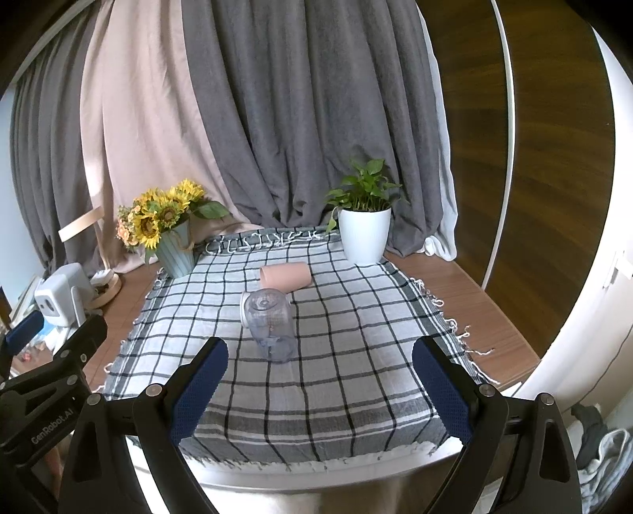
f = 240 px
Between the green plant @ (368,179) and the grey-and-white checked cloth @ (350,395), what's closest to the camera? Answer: The grey-and-white checked cloth.
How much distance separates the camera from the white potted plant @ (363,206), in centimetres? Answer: 61.6 cm.
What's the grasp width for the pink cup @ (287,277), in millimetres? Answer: 68 mm.
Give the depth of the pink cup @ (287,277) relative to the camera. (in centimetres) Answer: 54.2 cm.
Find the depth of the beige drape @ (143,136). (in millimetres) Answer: 526 mm.
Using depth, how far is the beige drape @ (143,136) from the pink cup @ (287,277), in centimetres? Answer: 65.0 cm.
